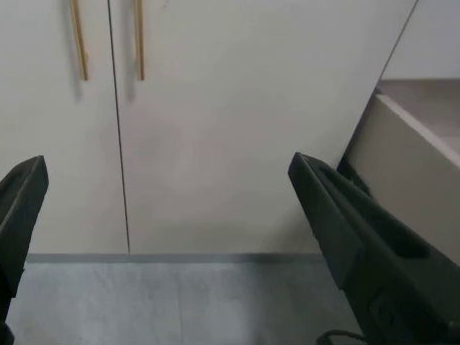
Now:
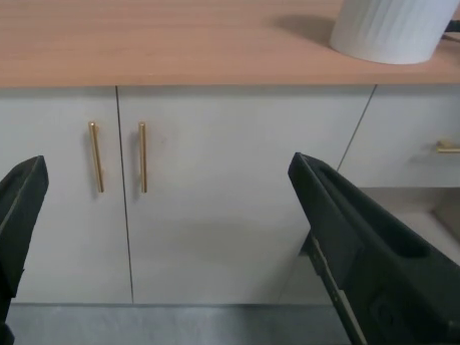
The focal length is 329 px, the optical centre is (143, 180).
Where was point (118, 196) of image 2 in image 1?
[108, 92]
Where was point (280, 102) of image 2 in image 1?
out of view
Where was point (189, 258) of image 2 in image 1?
[197, 189]
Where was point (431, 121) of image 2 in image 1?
out of view
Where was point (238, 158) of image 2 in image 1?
[260, 32]
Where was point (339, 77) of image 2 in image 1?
out of view
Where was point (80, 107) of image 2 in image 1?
out of view
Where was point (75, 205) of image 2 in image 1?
[55, 107]
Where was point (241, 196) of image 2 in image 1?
[262, 93]
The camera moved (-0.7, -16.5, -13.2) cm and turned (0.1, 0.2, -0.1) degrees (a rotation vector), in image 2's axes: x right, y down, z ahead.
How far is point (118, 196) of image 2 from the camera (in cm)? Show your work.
In image 1: (108, 92)
Lens distortion: small
Corrected for the turn = (108, 92) rotated by (-0.1, -0.2, 0.1) degrees = (107, 93)
Parallax in y = 93 − 196 = -103 px
Pixels from centre = 93 − 180 = -87 px
Depth = (focal length × move down − pixels from centre × move ahead) ÷ parallax = (329 × (-16.5) − (-87) × (-13.2)) ÷ (-103) = (-5428.5 − 1148.4) ÷ (-103) = -6576.9 ÷ (-103) = 63.9 cm
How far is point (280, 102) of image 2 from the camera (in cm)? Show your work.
In image 1: out of view, so can't triangulate
Estimated depth ≈ 51.1 cm
